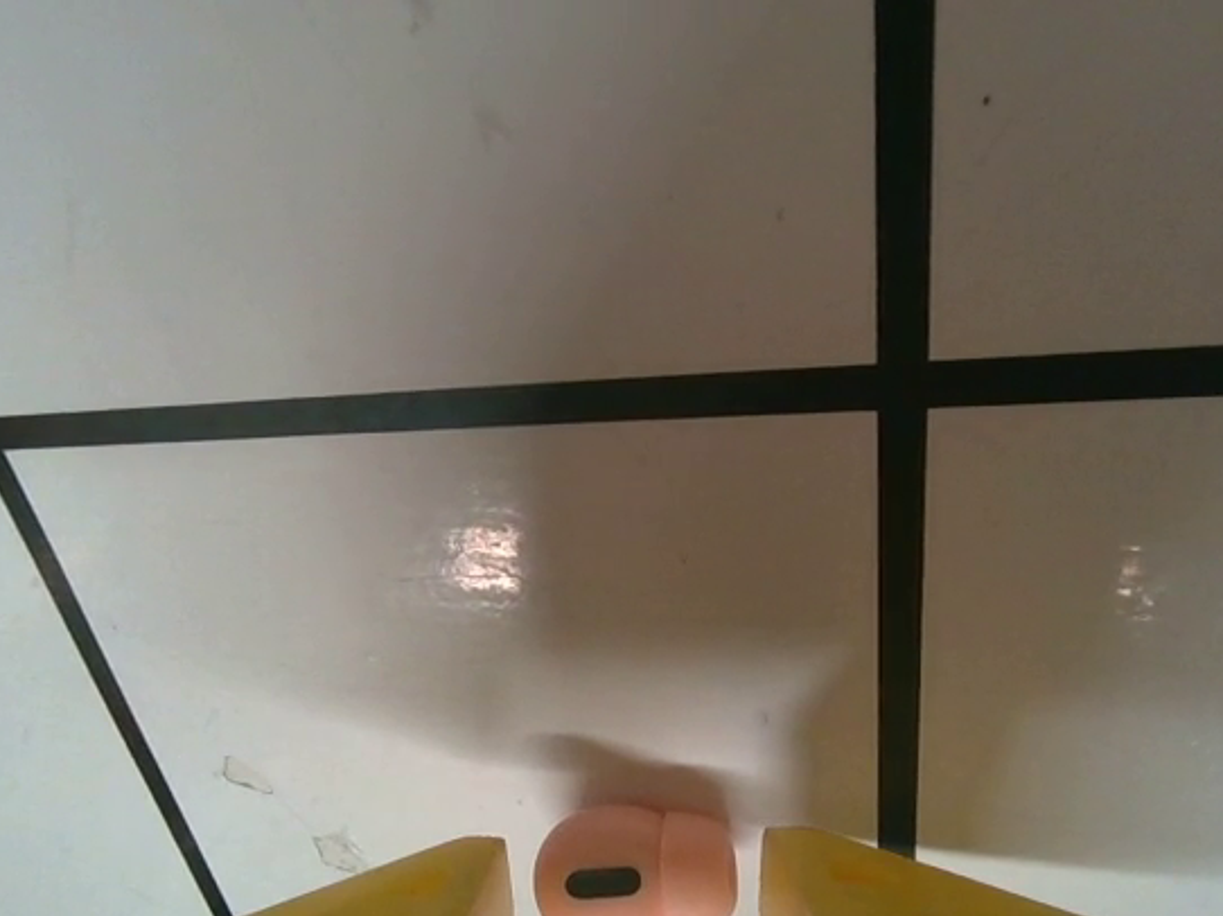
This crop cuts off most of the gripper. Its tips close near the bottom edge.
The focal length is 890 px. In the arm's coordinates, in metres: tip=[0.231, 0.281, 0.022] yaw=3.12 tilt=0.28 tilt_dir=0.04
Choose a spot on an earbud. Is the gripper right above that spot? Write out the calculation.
Earbud: at (630, 876)
Where the gripper would land: (646, 840)
Gap right in the picture ≈ -0.001 m
Gap up in the picture ≈ -0.004 m
Picture right, in the arm's axes = (cos(yaw), sin(yaw)) = (cos(3.12), sin(3.12)) = (-1.000, 0.022)
Picture up, in the arm's axes = (-sin(yaw), cos(yaw)) = (-0.022, -1.000)
Move = gap right × picture right + gap up × picture up = -0.001 × (-1.000, 0.022) + (-0.004) × (-0.022, -1.000) = (0.001, 0.004) m
Target = tip + move = (0.231, 0.281) + (0.001, 0.004) = (0.232, 0.285) m
Length of the move = √(0.001² + 0.004²) = 0.004 m
Lined up (within 0.02 m)? 0.004 < 0.02, so yes
